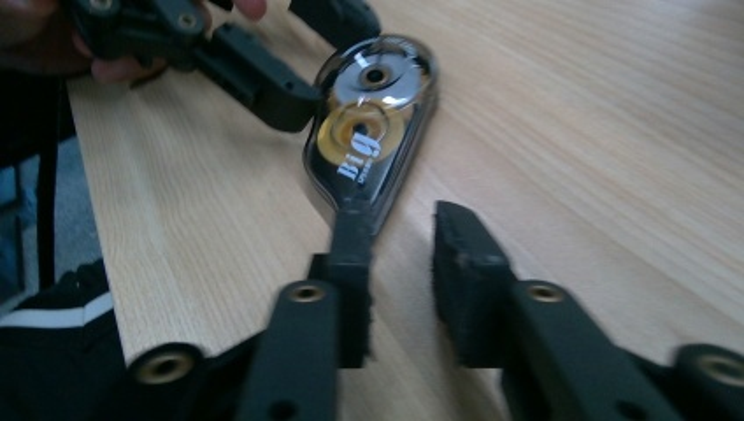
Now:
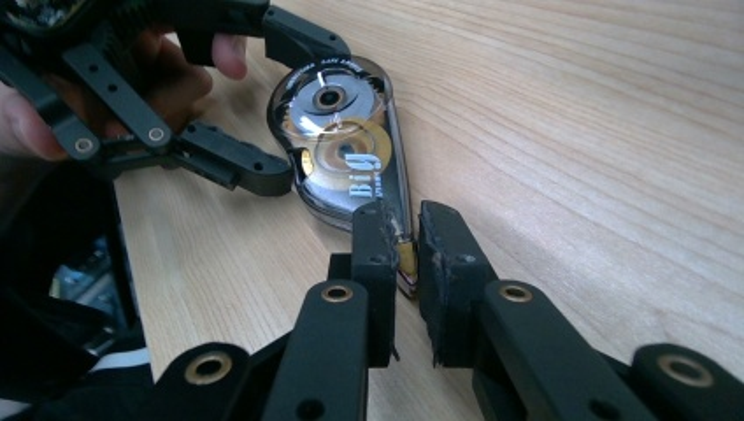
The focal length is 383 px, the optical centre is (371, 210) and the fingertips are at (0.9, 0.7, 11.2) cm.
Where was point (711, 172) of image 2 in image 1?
[726, 222]
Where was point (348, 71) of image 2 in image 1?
[404, 54]
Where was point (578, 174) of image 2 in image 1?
[609, 201]
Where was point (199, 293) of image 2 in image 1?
[186, 254]
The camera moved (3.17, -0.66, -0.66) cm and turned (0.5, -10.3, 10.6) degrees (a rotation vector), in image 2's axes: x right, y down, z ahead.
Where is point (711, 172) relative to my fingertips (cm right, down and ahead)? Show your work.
Same point in image 1: (726, 222)
Lens distortion: small
With the camera's turn undone = (726, 222) rotated by (-0.5, 10.3, -10.6) degrees = (876, 141)
Shift in x = 876 - 711 = 165 px
Pixels from centre = 876 - 371 = 505 px
Depth = (focal length * move right - pixels from centre * move ahead) / shift = (383 * 3.17 - 505 * (-0.66)) / 165 = (1214.11 - (-333.3)) / 165 = 1547.41 / 165 = 9.4 cm
Right of the camera = (x - centre x) * depth / focal length = (711 - 371) * 9.4 / 383 = 8.3 cm
Down from the camera = (y - centre y) * depth / focal length = (172 - 210) * 9.4 / 383 = -0.9 cm
Offset = (right, down, depth) - fingertips = (8.3, -0.9, 9.4) - (0.9, 0.7, 11.2) = (7.4, -1.6, -1.8) cm
Between the fingers? no
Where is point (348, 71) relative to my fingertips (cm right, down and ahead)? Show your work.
Same point in image 1: (404, 54)
Lens distortion: small
With the camera's turn undone = (404, 54) rotated by (-0.5, 10.3, -10.6) degrees = (444, 44)
Shift in x = 444 - 348 = 96 px
Pixels from centre = 444 - 371 = 73 px
Depth = (focal length * move right - pixels from centre * move ahead) / shift = (383 * 3.17 - 73 * (-0.66)) / 96 = (1214.11 - (-48.18)) / 96 = 1262.29 / 96 = 13.1 cm
Right of the camera = (x - centre x) * depth / focal length = (348 - 371) * 13.1 / 383 = -0.8 cm
Down from the camera = (y - centre y) * depth / focal length = (71 - 210) * 13.1 / 383 = -4.8 cm
Offset = (right, down, depth) - fingertips = (-0.8, -4.8, 13.1) - (0.9, 0.7, 11.2) = (-1.7, -5.5, 1.9) cm
Between the fingers? no
